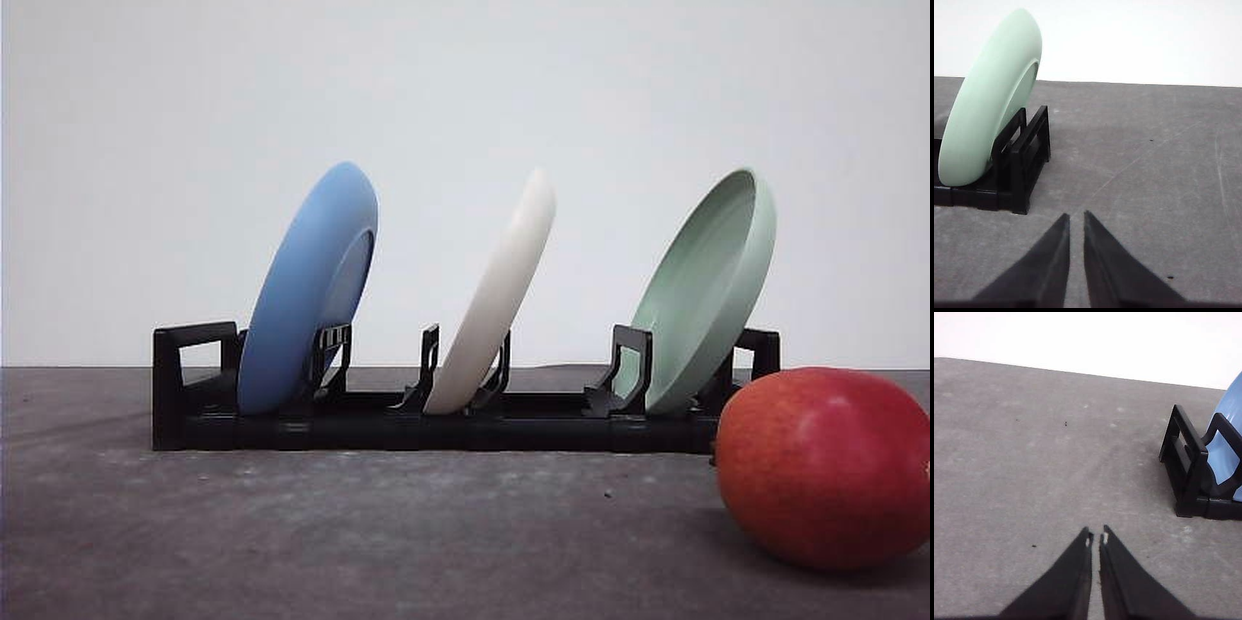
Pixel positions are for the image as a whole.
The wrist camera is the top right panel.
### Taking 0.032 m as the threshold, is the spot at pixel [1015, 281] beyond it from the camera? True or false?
true

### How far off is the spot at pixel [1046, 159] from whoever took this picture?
Around 39.6 cm.

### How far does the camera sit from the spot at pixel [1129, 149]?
It's 43.0 cm away.

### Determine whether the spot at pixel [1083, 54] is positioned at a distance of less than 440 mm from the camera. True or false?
false

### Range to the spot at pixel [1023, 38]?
I'd say 25.2 cm.

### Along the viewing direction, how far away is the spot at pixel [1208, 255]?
26.8 cm from the camera.

